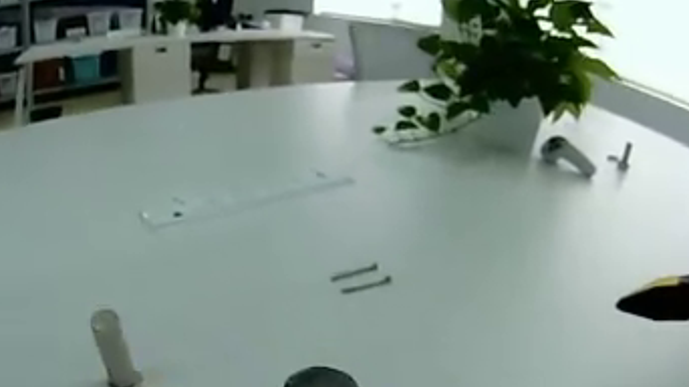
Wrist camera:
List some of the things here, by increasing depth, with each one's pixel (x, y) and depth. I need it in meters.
white desk: [152, 67], 2.532 m
white plastic bin: [129, 21], 4.191 m

